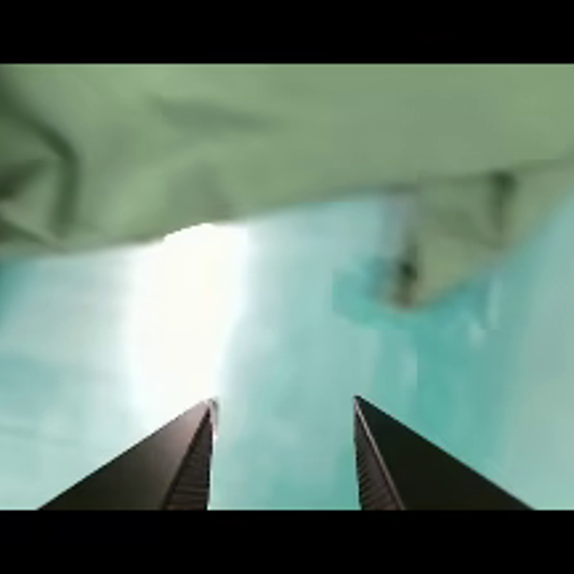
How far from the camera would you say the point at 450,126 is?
281mm

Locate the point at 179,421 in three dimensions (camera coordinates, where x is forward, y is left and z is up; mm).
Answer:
(146, 26, -33)

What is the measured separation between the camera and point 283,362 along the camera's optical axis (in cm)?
30.9

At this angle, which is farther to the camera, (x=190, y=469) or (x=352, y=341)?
(x=352, y=341)

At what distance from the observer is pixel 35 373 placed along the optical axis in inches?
13.09

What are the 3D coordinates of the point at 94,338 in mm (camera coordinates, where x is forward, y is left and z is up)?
(324, 104, -28)

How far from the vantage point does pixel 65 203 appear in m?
0.308

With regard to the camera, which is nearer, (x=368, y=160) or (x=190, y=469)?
(x=190, y=469)

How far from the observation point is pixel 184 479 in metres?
0.130

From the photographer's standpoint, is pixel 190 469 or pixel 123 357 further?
pixel 123 357

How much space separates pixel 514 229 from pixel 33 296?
247mm

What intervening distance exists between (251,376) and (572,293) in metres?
0.155

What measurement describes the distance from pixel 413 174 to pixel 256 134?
7.6cm

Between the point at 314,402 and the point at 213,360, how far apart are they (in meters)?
0.057

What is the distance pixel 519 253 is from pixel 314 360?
0.107 metres

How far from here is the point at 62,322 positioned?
0.326 metres

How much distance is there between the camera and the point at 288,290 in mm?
303

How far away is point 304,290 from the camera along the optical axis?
0.991ft

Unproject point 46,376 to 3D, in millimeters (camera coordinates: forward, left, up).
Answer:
(332, 134, -50)

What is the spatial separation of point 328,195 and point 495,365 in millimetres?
113

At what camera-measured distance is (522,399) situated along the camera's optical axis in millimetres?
292
